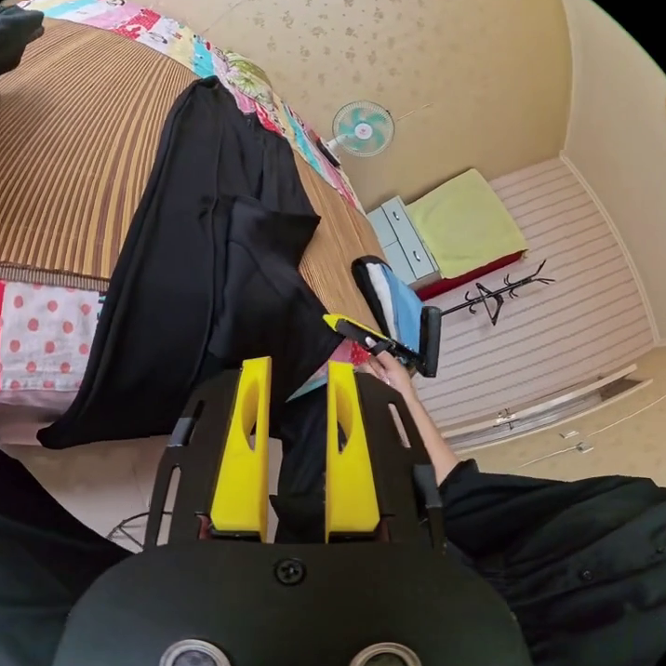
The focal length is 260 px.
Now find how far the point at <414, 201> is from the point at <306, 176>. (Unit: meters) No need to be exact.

2.3 meters

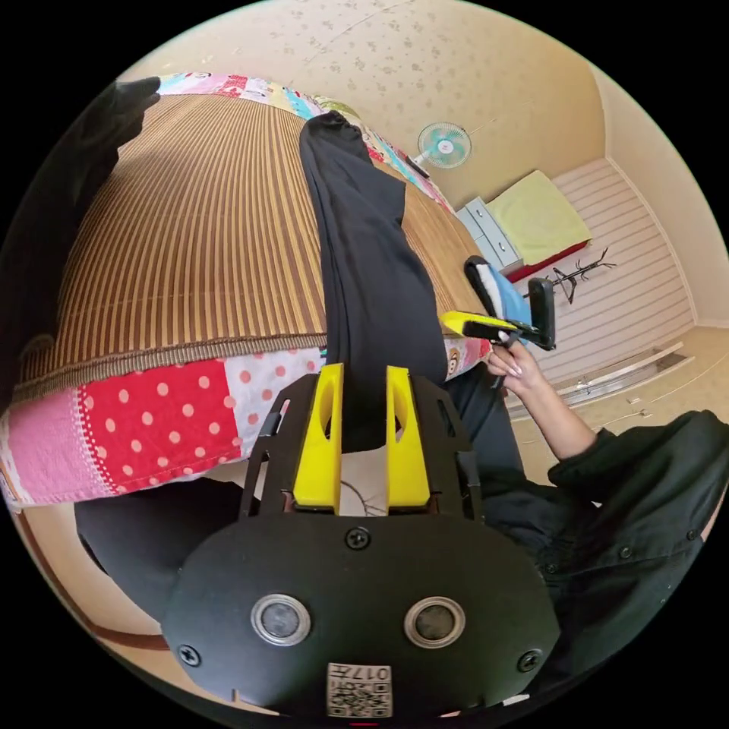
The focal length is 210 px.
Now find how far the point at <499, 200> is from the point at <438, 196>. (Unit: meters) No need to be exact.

1.6 meters

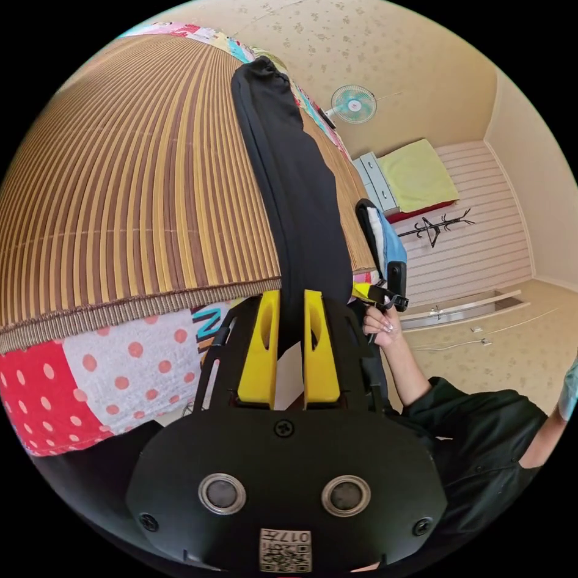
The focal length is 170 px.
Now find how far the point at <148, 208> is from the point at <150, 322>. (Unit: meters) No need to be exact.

0.1 meters

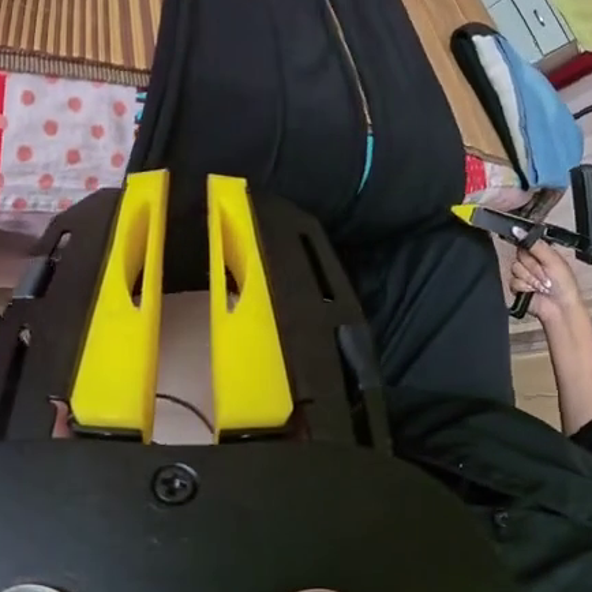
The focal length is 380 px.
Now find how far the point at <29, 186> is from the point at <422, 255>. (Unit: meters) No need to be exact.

0.6 meters

